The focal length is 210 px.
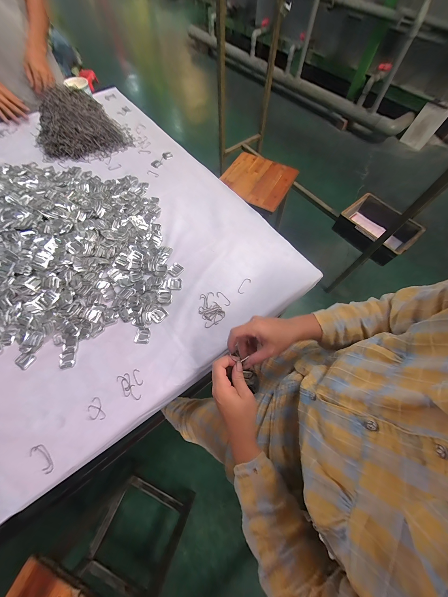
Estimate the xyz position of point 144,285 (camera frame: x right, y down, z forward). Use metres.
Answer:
(-0.191, -0.031, 0.497)

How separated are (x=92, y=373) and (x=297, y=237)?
4.862ft

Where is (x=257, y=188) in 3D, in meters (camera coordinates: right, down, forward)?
(0.142, -0.470, 0.883)

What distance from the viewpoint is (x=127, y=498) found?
37.36 inches

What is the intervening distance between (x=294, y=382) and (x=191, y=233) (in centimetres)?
45.2

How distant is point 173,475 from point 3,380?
2.814 feet

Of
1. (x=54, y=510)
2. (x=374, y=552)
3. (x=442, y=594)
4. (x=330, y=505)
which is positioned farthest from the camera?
(x=54, y=510)

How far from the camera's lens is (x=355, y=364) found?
27.5 cm

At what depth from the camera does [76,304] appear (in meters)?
0.473

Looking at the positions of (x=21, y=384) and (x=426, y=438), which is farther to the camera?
(x=21, y=384)

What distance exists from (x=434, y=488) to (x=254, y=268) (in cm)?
43.8

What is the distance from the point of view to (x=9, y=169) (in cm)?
63.2

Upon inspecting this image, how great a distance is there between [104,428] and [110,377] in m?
0.091

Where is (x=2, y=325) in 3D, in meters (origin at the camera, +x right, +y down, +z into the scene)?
(-0.481, 0.059, 0.449)

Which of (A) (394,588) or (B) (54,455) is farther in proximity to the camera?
(B) (54,455)

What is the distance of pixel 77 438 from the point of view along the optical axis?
0.376 m

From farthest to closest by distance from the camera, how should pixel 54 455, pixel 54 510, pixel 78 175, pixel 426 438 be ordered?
pixel 54 510, pixel 78 175, pixel 54 455, pixel 426 438

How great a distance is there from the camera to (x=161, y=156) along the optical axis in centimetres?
71.0

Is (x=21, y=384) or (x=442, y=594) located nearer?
(x=442, y=594)

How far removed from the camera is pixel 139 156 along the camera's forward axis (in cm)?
71.1

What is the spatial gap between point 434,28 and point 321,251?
1.445m

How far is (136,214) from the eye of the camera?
1.919 ft

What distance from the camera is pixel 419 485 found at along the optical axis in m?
0.172
